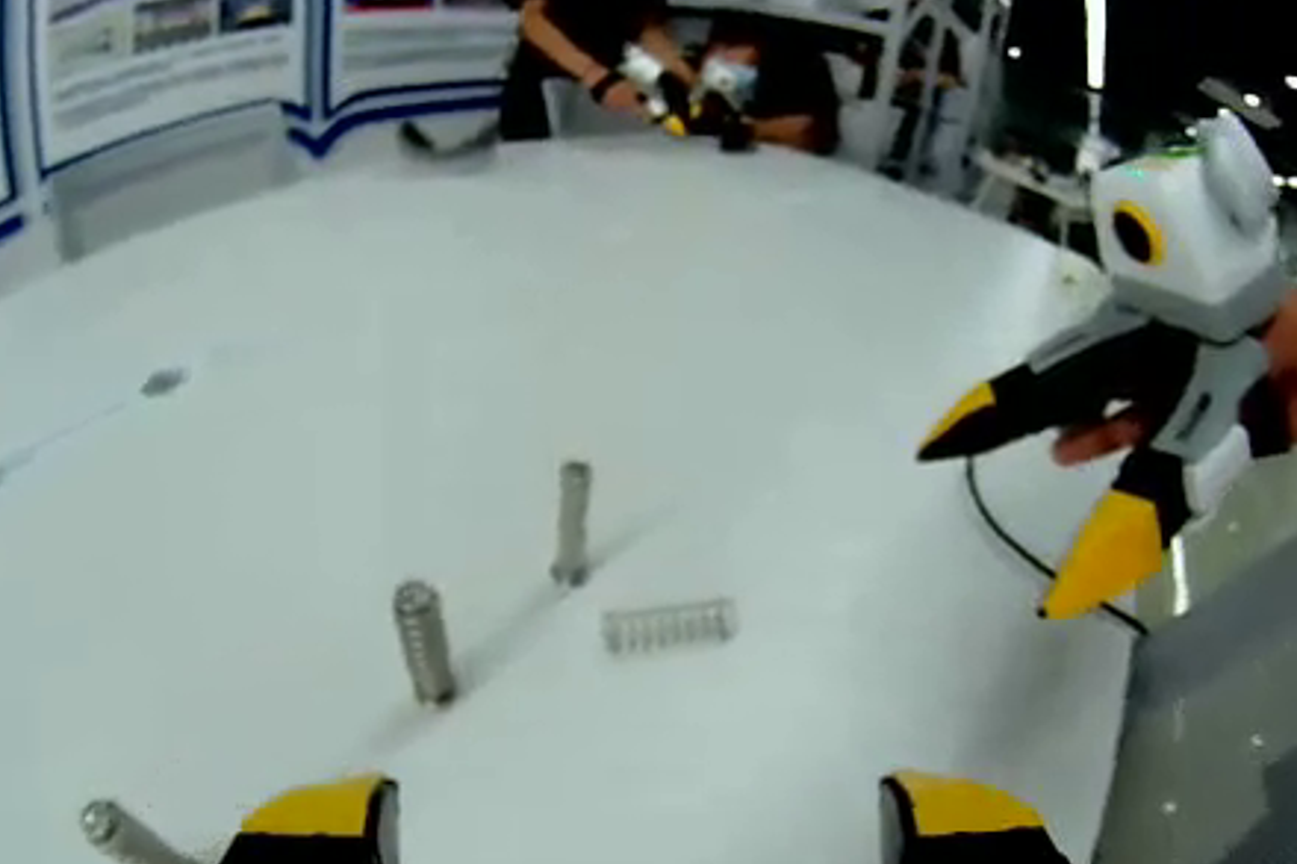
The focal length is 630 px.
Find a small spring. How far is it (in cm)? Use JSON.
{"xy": [708, 623], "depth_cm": 25.8}
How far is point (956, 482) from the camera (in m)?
0.357
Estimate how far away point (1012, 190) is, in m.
4.248
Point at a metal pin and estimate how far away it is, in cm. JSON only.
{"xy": [157, 862], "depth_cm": 12.2}
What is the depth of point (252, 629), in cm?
22.6
